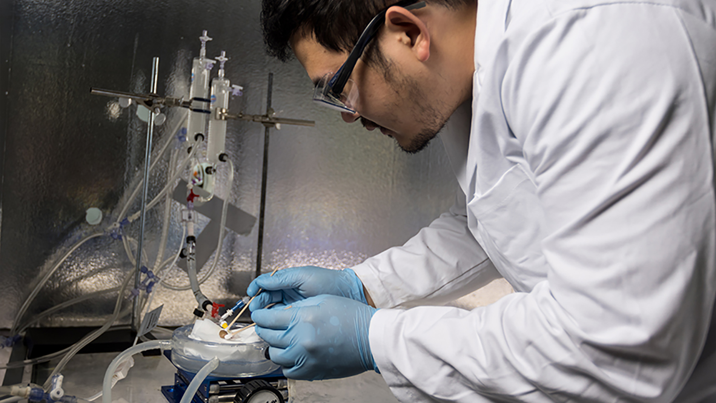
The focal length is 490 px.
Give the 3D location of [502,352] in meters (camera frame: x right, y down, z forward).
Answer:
(0.22, 0.23, 0.74)

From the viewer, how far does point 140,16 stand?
7.20ft

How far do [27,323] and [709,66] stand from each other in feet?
8.03

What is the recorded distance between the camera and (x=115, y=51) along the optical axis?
215 centimetres

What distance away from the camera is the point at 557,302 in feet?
2.30

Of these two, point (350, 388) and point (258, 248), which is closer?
point (350, 388)

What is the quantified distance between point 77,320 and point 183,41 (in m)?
1.34

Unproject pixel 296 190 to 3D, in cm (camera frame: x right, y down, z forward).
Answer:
(-31, -6, 251)

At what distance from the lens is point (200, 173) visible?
199cm

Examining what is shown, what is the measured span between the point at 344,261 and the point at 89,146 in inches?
52.0

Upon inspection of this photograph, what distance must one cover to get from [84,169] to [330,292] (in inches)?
56.9

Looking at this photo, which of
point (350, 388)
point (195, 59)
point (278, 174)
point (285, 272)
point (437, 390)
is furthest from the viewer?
point (278, 174)

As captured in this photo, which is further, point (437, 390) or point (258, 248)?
point (258, 248)

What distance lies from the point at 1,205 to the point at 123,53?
32.1 inches

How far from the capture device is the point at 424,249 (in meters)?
1.41

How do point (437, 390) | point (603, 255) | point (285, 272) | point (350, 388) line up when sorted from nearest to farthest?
point (603, 255) < point (437, 390) < point (285, 272) < point (350, 388)

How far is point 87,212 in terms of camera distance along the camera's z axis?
2129 millimetres

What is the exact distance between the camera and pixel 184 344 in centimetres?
104

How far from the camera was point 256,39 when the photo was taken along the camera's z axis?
2.42 meters

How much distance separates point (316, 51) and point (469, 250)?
0.72 m

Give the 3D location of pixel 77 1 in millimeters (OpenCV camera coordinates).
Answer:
(-1200, -856, 2104)

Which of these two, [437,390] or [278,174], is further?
[278,174]

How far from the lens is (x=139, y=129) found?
2199 mm
